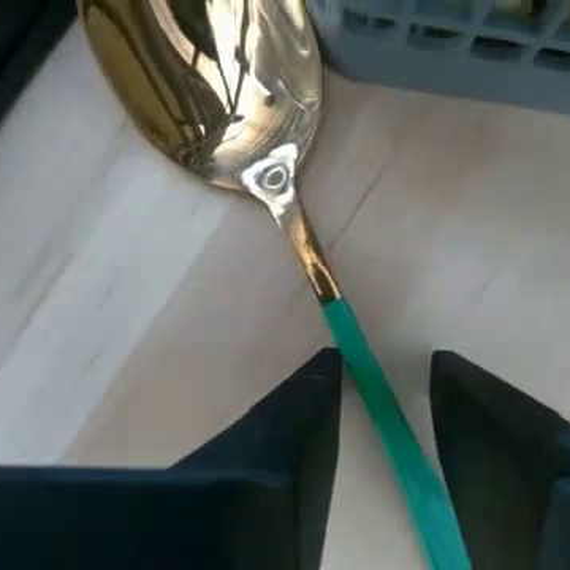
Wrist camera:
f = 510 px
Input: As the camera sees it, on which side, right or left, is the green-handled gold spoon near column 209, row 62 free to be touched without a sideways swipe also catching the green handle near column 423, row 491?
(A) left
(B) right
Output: (A)
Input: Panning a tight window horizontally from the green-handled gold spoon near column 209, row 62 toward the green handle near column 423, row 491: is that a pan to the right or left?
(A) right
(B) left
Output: (A)
